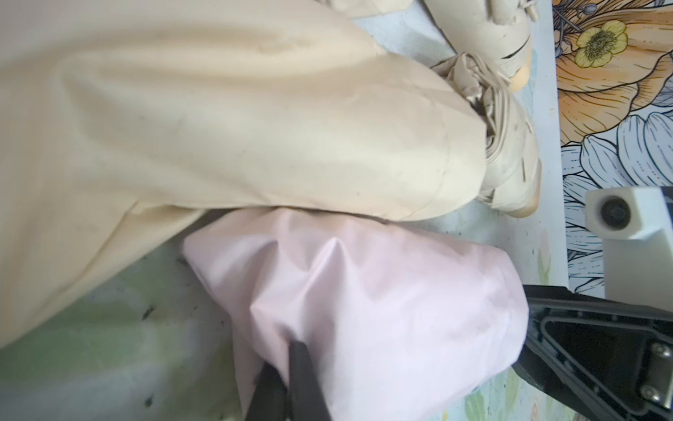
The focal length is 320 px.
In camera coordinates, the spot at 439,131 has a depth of 11.0 cm.
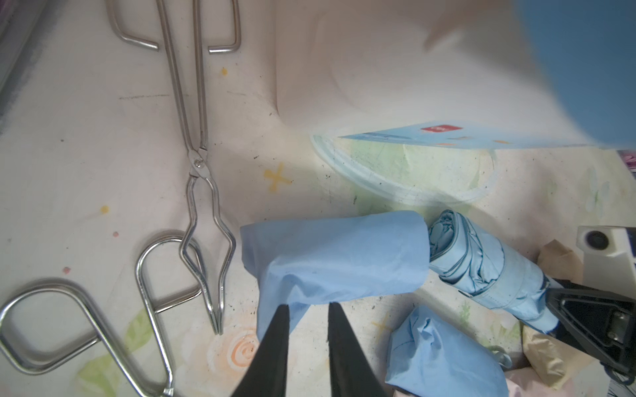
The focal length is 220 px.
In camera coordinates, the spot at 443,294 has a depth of 27.4 cm.
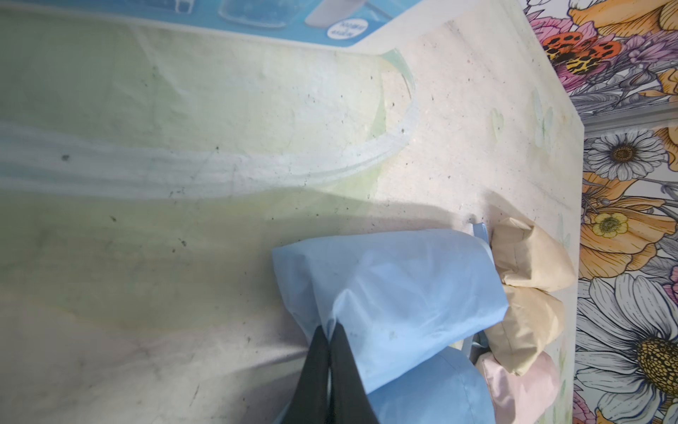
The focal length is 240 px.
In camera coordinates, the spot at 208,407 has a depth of 10.3 cm.
